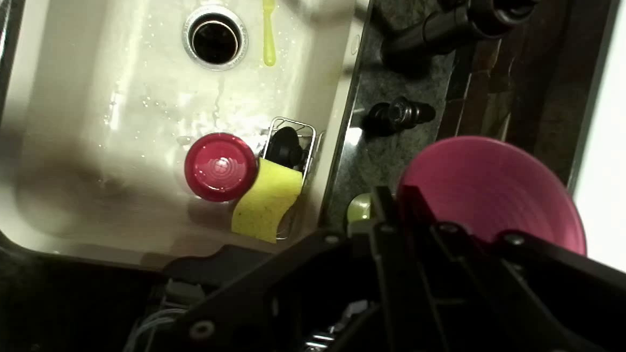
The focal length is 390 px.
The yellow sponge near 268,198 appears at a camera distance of 0.583 m.
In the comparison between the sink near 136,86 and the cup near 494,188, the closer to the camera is the cup.
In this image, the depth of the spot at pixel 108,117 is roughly 0.669 m.
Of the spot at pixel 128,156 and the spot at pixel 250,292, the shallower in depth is the spot at pixel 250,292.
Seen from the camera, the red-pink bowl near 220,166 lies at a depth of 0.705 m.
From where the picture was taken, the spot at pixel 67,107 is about 0.599 m away.
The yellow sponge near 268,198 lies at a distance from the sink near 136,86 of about 0.316 m.
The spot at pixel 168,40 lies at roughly 0.687 m from the camera.
